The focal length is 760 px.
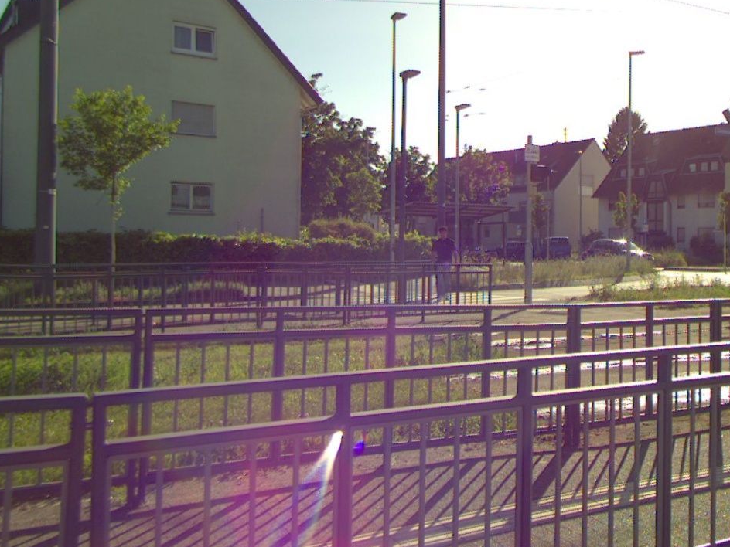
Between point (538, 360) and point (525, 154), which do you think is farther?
point (525, 154)

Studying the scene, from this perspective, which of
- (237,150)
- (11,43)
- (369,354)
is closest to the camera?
(369,354)

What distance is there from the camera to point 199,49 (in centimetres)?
2849

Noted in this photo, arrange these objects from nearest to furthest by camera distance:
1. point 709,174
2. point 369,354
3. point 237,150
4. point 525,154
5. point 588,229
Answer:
point 369,354, point 525,154, point 237,150, point 709,174, point 588,229

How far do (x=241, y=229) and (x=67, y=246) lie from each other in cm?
844

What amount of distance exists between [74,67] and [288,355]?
70.4 ft

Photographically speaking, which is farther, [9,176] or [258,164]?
[258,164]

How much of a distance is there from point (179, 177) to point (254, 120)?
353cm

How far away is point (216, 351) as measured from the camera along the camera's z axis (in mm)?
9370

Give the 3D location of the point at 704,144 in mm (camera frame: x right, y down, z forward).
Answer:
(30214, -10954, 63976)

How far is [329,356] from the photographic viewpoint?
28.2ft

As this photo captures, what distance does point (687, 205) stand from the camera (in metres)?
62.5

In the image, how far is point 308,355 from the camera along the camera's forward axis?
324 inches

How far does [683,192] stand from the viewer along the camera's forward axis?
62.9 meters

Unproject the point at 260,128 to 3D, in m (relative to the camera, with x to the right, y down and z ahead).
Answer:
(-3.92, -5.36, 29.68)

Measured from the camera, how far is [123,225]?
2741cm

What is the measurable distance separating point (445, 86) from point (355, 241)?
28.5 feet

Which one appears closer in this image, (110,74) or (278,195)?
(110,74)

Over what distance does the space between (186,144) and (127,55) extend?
345 centimetres

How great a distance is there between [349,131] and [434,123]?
22.9m

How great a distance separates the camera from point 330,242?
82.1 feet

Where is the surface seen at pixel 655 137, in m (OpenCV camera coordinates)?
(28.13, -12.68, 70.39)

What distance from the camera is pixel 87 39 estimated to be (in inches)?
1044
